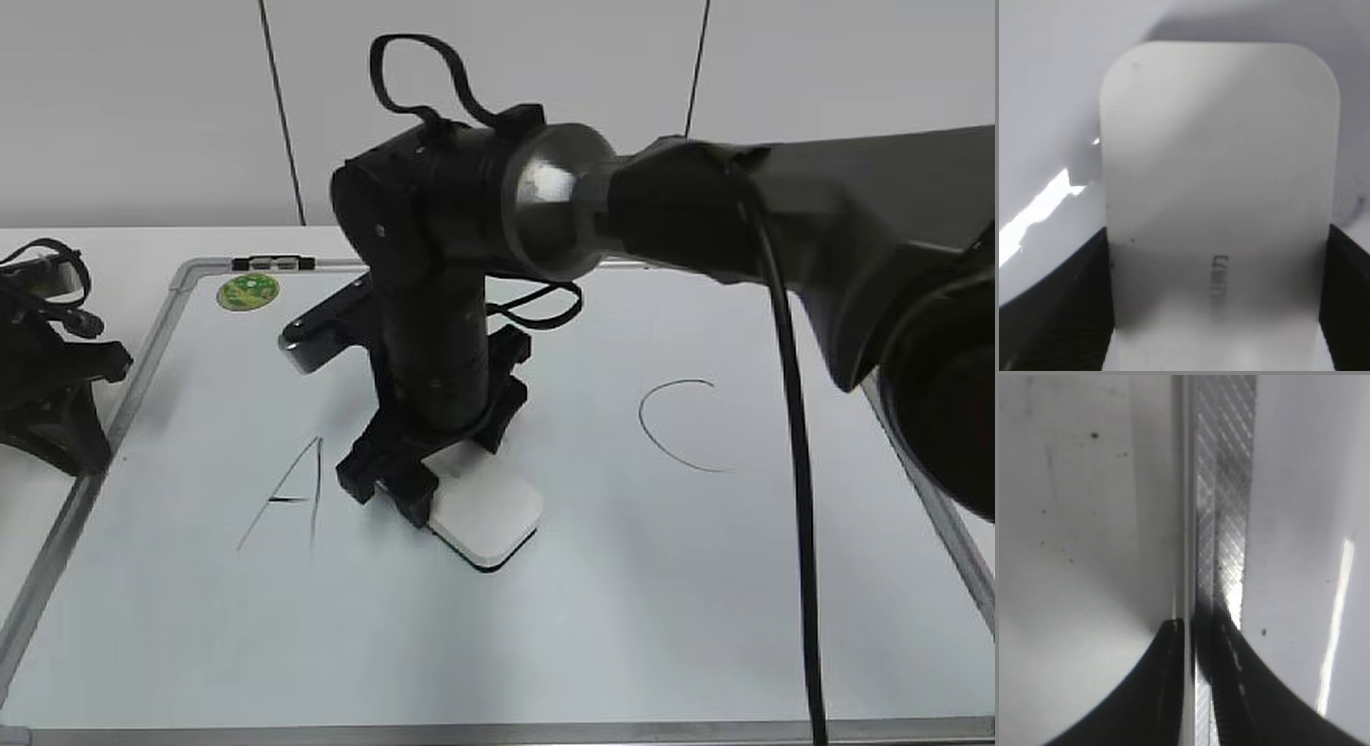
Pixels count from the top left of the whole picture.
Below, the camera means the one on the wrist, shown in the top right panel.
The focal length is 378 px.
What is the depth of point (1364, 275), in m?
0.09
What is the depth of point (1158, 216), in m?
0.10
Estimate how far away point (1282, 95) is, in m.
0.10
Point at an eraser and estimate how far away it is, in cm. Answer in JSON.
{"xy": [1219, 209], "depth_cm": 10.4}
